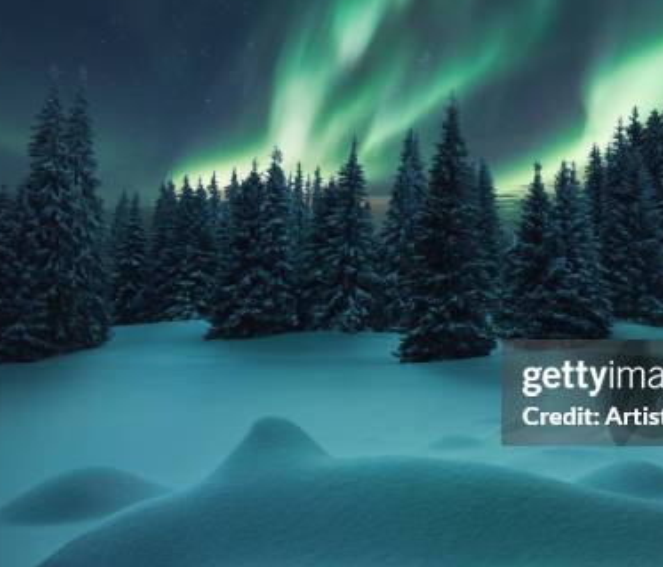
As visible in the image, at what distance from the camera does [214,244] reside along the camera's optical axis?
4825cm

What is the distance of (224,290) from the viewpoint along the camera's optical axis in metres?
34.4

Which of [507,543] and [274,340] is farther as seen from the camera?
[274,340]

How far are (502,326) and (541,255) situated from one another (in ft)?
27.8

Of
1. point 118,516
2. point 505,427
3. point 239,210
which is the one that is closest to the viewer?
point 118,516

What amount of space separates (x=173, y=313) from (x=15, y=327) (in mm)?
20795

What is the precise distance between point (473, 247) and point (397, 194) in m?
19.3

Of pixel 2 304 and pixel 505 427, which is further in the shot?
pixel 2 304

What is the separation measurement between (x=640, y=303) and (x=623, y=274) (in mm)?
1852

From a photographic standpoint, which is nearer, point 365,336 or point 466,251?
point 466,251

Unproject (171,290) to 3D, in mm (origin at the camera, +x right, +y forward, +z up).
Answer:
(-11682, 48772, -408)

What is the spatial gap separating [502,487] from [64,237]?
2794 cm

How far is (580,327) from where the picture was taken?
24398 mm

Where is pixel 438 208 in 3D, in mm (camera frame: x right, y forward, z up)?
(4083, 23589, 2852)

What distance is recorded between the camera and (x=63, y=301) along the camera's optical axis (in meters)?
29.0

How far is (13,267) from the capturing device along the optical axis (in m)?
27.9

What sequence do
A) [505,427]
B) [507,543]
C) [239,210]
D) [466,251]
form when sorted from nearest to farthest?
[507,543] < [505,427] < [466,251] < [239,210]

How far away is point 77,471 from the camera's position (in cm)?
754

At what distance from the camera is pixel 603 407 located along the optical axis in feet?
32.2

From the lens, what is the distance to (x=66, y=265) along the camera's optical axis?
2897 cm

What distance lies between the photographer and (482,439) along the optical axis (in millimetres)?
10267

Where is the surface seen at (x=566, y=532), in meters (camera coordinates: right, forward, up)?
(1.64, 4.38, -1.73)

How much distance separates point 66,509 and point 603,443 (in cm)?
722
